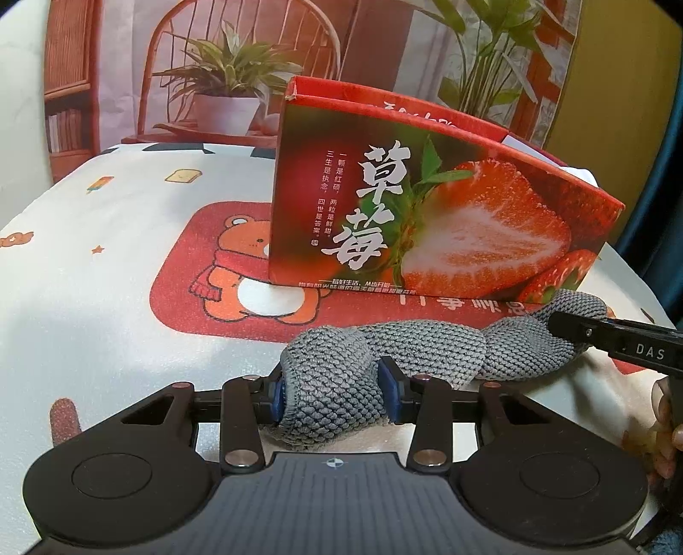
farther target (point column 601, row 307, point column 304, row 148) = point column 601, row 307
the strawberry box seen at column 427, row 222 distance from lens (cm) = 19.9
the grey cloth seen at column 409, row 346 depth value (cm) = 15.1
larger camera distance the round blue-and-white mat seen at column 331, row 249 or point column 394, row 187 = not in view
